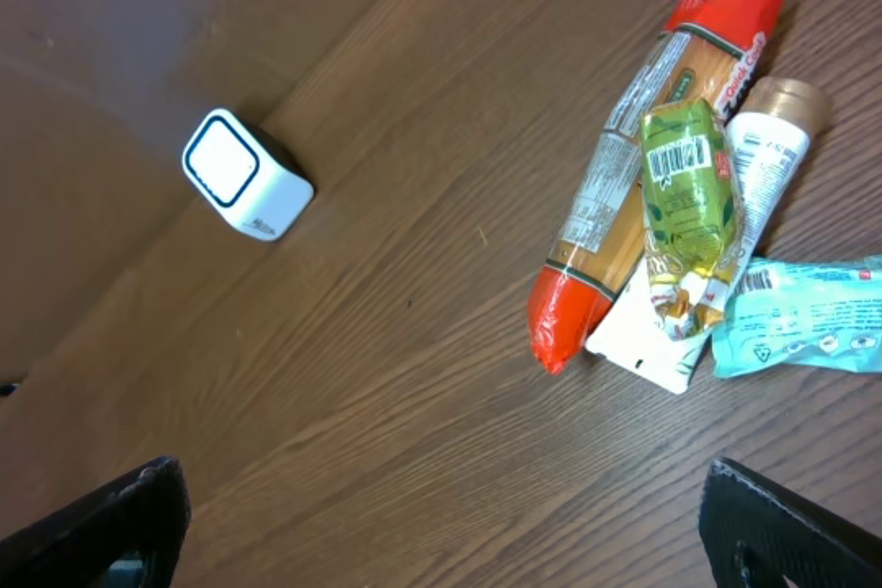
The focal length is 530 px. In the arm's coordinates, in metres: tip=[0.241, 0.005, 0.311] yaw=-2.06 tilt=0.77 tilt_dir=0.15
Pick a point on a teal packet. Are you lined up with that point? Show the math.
Teal packet: pixel (843, 316)
Where the gripper would land if it went straight down: (676, 407)
Gap right in the image ≈ 0.097 m
Gap up in the image ≈ 0.055 m
Image right, in the arm's axes = (cos(yaw), sin(yaw)) = (cos(-2.06), sin(-2.06)) = (-0.470, -0.883)
Image up, in the arm's axes = (-sin(yaw), cos(yaw)) = (0.883, -0.470)
Move = gap right × image right + gap up × image up = 0.097 × (-0.470, -0.883) + 0.055 × (0.883, -0.470) = (0.003, -0.112) m
Goal = tip + move = (0.241, 0.005) + (0.003, -0.112) = (0.244, -0.107) m
Length of the move = √(0.003² + (-0.112)²) = 0.112 m
Lined up (within 0.02 m)? 0.112 ≥ 0.02, so no
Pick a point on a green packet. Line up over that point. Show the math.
Green packet: pixel (691, 188)
Where the gripper would land if it went straight down: (676, 407)
Gap right in the image ≈ 0.027 m
Gap up in the image ≈ 0.128 m
Image right, in the arm's axes = (cos(yaw), sin(yaw)) = (cos(-2.06), sin(-2.06)) = (-0.470, -0.883)
Image up, in the arm's axes = (-sin(yaw), cos(yaw)) = (0.883, -0.470)
Move = gap right × image right + gap up × image up = 0.027 × (-0.470, -0.883) + 0.128 × (0.883, -0.470) = (0.100, -0.084) m
Goal = tip + move = (0.241, 0.005) + (0.100, -0.084) = (0.341, -0.079) m
Length of the move = √(0.100² + (-0.084)²) = 0.131 m
Lined up before the move (within 0.02 m)? 0.131 ≥ 0.02, so no
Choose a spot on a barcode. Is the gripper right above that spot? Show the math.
Barcode: pixel (677, 157)
Where the gripper would land if it went straight down: (676, 407)
Gap right in the image ≈ 0.021 m
Gap up in the image ≈ 0.148 m
Image right, in the arm's axes = (cos(yaw), sin(yaw)) = (cos(-2.06), sin(-2.06)) = (-0.470, -0.883)
Image up, in the arm's axes = (-sin(yaw), cos(yaw)) = (0.883, -0.470)
Move = gap right × image right + gap up × image up = 0.021 × (-0.470, -0.883) + 0.148 × (0.883, -0.470) = (0.121, -0.088) m
Goal = tip + move = (0.241, 0.005) + (0.121, -0.088) = (0.362, -0.083) m
Length of the move = √(0.121² + (-0.088)²) = 0.150 m
Lined up (within 0.02 m)? 0.150 ≥ 0.02, so no
